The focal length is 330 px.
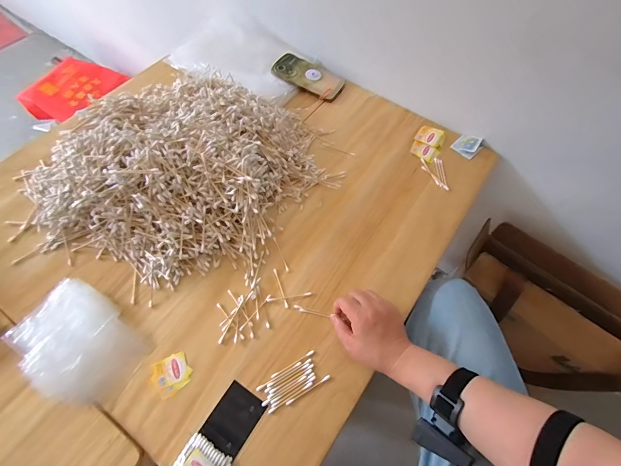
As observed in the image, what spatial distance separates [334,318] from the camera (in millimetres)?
503

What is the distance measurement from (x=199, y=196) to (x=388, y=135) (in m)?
0.405

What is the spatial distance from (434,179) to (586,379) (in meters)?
0.548

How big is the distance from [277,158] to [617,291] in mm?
748

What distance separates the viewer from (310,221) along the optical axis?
0.601 metres

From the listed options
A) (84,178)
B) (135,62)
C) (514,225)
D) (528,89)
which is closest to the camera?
(84,178)

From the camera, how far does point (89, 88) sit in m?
1.304

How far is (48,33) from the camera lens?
5.169 feet

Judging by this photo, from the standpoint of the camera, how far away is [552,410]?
339 mm

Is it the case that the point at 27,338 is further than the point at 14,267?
No

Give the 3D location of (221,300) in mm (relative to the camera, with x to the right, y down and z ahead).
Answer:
(-140, 107, 525)

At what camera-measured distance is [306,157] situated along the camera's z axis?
65.5cm

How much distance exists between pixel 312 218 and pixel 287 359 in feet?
0.807

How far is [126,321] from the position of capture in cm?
49.9

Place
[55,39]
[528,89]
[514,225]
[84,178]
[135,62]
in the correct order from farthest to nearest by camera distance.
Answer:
1. [55,39]
2. [135,62]
3. [514,225]
4. [528,89]
5. [84,178]

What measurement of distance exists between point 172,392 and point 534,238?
2.518ft

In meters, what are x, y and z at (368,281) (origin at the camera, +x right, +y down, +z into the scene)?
(0.098, 0.081, 0.553)

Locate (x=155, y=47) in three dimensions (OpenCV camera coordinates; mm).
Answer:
(-544, -653, 1195)

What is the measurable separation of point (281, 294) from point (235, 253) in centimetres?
10.5

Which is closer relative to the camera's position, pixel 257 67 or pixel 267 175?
pixel 267 175

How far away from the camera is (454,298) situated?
1.705ft

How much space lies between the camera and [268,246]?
0.571 m
